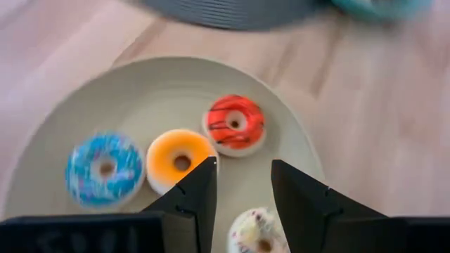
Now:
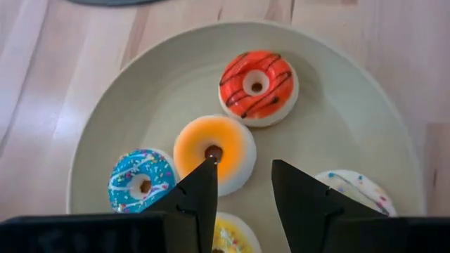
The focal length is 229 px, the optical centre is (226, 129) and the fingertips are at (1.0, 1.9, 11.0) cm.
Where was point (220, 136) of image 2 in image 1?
[192, 150]
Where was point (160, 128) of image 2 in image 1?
[137, 125]
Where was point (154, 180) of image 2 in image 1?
[122, 168]
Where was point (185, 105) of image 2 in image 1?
[166, 113]
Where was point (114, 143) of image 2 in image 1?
[84, 125]
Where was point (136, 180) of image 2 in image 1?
[101, 162]
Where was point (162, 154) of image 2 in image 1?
[137, 148]
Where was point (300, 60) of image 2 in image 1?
[272, 119]
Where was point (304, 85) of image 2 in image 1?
[268, 137]
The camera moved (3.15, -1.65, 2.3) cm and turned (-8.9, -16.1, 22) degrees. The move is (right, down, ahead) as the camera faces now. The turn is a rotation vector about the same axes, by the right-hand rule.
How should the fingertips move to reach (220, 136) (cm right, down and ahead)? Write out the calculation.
In image 1: (192, 150)
Lens distortion: small
Without the rotation = (192, 150) rotated by (8.9, 16.1, -22) degrees = (259, 114)
Shift in x = 259 - 220 = 39 px
Pixels from centre = 259 - 226 = 33 px
Depth = (focal length × move right - pixels from centre × move ahead) / shift = (229 × 3.15 - 33 × 2.3) / 39 = (721.35 - 75.9) / 39 = 645.45 / 39 = 16.6 cm
Right of the camera = (x - centre x) × depth / focal length = (220 - 226) × 16.6 / 229 = -0.4 cm
Down from the camera = (y - centre y) × depth / focal length = (136 - 129) × 16.6 / 229 = 0.5 cm
From the fingertips = (right, down, depth) - fingertips = (-0.4, 0.5, 16.6) - (1.0, 1.9, 11.0) = (-1.4, -1.4, 5.6) cm
Is that point where the fingertips would close? no
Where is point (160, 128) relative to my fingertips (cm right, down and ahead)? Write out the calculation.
In image 1: (137, 125)
Lens distortion: small
Without the rotation = (137, 125) rotated by (8.9, 16.1, -22) degrees = (202, 111)
Shift in x = 202 - 160 = 42 px
Pixels from centre = 202 - 226 = -24 px
Depth = (focal length × move right - pixels from centre × move ahead) / shift = (229 × 3.15 - (-24) × 2.3) / 42 = (721.35 - (-55.2)) / 42 = 776.55 / 42 = 18.5 cm
Right of the camera = (x - centre x) × depth / focal length = (160 - 226) × 18.5 / 229 = -5.3 cm
Down from the camera = (y - centre y) × depth / focal length = (128 - 129) × 18.5 / 229 = -0.1 cm
From the fingertips = (right, down, depth) - fingertips = (-5.3, -0.1, 18.5) - (1.0, 1.9, 11.0) = (-6.3, -2.0, 7.5) cm
Is that point where the fingertips would close? no
